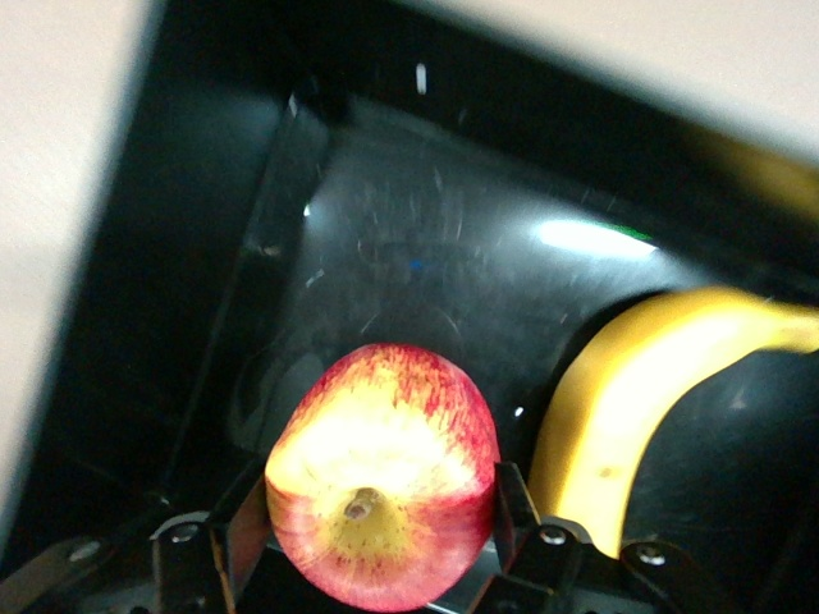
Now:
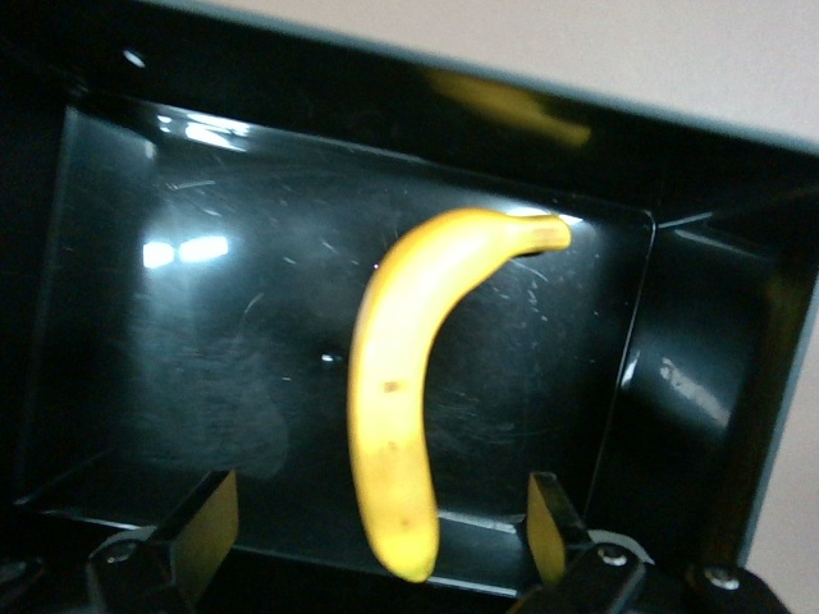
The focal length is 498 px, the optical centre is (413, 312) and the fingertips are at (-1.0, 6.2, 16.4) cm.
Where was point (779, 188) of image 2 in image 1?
out of view
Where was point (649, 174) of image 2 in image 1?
out of view
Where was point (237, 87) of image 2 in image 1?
[506, 114]
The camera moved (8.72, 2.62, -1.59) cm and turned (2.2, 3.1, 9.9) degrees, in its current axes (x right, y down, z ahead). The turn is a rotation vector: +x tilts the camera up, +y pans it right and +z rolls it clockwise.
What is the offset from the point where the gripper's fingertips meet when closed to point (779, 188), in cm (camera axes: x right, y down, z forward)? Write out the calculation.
In image 1: out of view, so can't triangulate
Depth by eye ≈ 17.8 cm
Right of the camera ≈ 13.3 cm
Down from the camera ≈ -4.5 cm
From the fingertips = (right, down, depth) - fingertips = (13.3, -4.5, 17.8) - (-1.0, 6.2, 16.4) = (14.3, -10.7, 1.4) cm
Between the fingers? no
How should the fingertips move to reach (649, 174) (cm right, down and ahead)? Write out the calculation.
In image 1: out of view, so can't triangulate
Depth by eye ≈ 21.1 cm
Right of the camera = (x - centre x) * depth / focal length = (649 - 413) * 21.1 / 498 = 10.0 cm
Down from the camera = (y - centre y) * depth / focal length = (174 - 312) * 21.1 / 498 = -5.8 cm
From the fingertips = (right, down, depth) - fingertips = (10.0, -5.8, 21.1) - (-1.0, 6.2, 16.4) = (11.0, -12.0, 4.7) cm
Between the fingers? no
